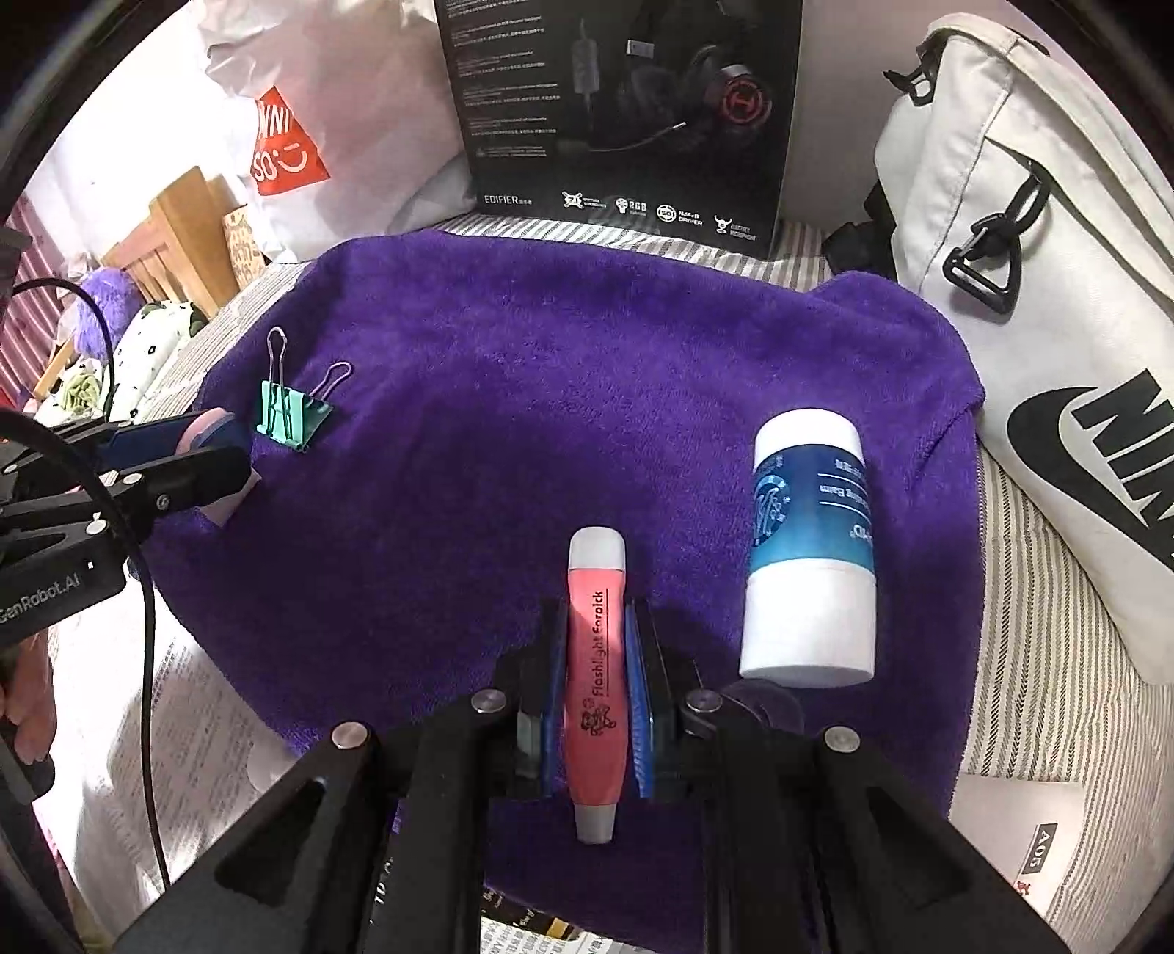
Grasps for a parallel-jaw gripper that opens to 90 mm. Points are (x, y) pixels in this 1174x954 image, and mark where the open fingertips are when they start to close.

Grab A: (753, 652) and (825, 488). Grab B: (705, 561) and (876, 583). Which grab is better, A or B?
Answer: B

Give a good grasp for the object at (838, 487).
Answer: [[685, 543], [894, 583]]

